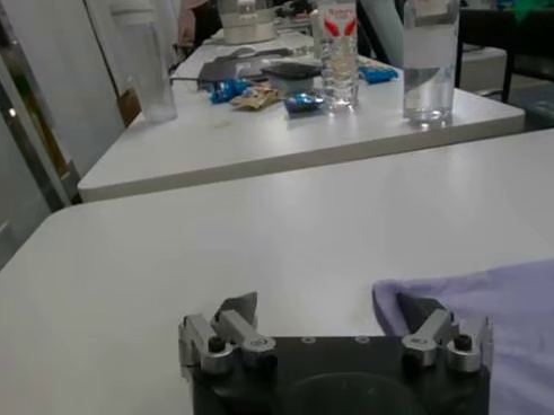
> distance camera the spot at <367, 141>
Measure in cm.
roughly 46.3 centimetres
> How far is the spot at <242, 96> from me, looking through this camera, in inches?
roughly 27.8 inches
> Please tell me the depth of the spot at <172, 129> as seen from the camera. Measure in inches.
roughly 24.6 inches
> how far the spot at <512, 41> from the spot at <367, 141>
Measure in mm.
roughly 2271 millimetres
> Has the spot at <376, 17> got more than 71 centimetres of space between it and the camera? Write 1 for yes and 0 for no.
1
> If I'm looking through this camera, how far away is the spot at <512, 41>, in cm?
roughly 209.1 centimetres
